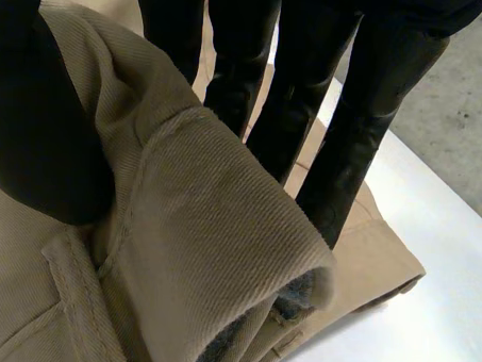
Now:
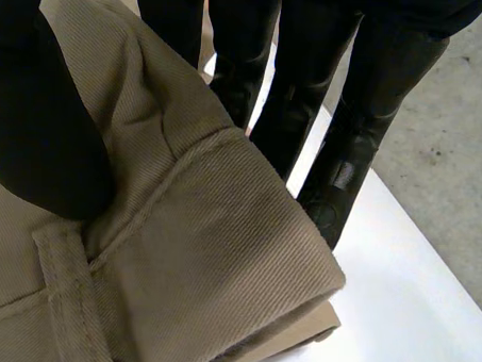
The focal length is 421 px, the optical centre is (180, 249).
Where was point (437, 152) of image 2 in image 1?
[465, 115]
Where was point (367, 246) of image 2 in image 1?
[415, 210]
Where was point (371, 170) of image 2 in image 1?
[400, 142]
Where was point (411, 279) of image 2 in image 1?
[460, 238]
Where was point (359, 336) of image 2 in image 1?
[429, 291]
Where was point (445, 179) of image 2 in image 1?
[476, 140]
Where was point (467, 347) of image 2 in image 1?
out of view
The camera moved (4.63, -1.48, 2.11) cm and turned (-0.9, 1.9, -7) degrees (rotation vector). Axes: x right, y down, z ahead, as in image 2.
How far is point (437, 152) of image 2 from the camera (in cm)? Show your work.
Same point in image 1: (465, 115)
Lens distortion: small
Without the rotation = (465, 115) rotated by (0.9, -1.9, 7) degrees = (461, 145)
Shift in x = 461 - 437 = 24 px
Pixels from centre = 461 - 180 = 281 px
Depth = (focal length · move right - pixels from centre · move ahead) / shift = (421 · 4.63 - 281 · 2.11) / 24 = (1949.23 - 592.91) / 24 = 1356.32 / 24 = 56.5 cm
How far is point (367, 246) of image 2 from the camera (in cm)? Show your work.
Same point in image 1: (415, 210)
Lens distortion: small
Without the rotation = (415, 210) rotated by (0.9, -1.9, 7) degrees = (401, 232)
Shift in x = 401 - 367 = 34 px
Pixels from centre = 401 - 180 = 221 px
Depth = (focal length · move right - pixels from centre · move ahead) / shift = (421 · 4.63 - 221 · 2.11) / 34 = (1949.23 - 466.31) / 34 = 1482.92 / 34 = 43.6 cm
